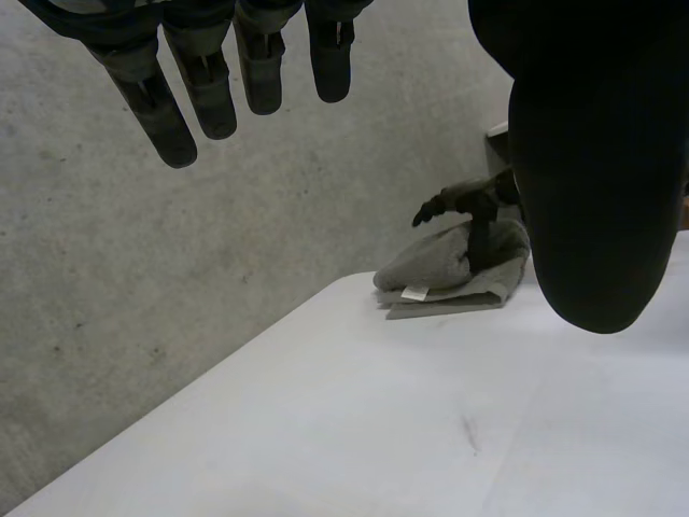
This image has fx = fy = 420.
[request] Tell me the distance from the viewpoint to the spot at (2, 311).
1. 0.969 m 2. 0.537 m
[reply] 2
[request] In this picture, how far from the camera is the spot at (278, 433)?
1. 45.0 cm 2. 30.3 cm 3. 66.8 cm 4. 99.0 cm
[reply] 1
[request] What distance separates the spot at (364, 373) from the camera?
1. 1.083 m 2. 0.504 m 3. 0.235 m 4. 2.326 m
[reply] 2
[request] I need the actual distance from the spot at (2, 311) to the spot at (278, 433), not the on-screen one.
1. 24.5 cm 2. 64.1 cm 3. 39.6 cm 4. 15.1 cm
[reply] 3
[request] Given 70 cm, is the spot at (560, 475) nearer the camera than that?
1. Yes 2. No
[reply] 1
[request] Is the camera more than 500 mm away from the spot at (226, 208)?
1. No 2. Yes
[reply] 2
